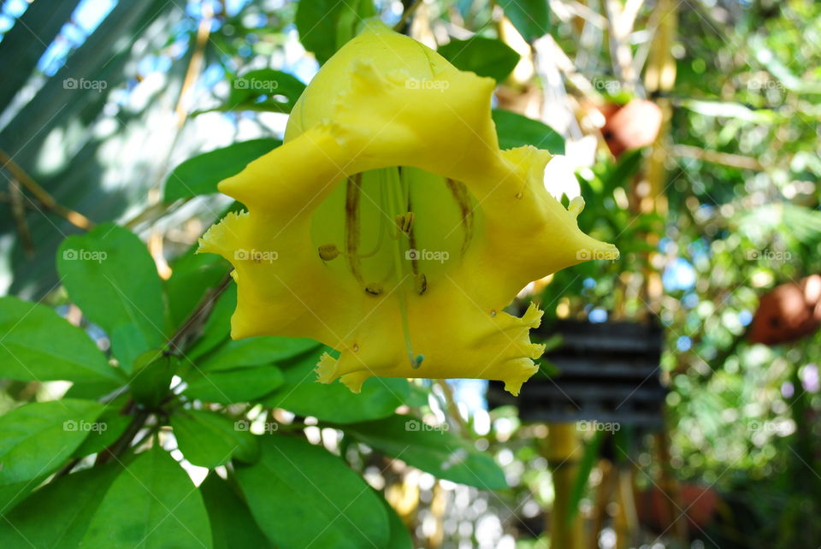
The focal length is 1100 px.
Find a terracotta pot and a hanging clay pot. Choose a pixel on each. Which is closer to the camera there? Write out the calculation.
Terracotta pot: at (690, 503), depth: about 232.8 cm
Hanging clay pot: at (630, 125), depth: about 180.9 cm
Comparison: 180.9 < 232.8
Closer: hanging clay pot
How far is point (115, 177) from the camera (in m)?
1.808
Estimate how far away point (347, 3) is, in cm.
118.5
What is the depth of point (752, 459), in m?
3.025
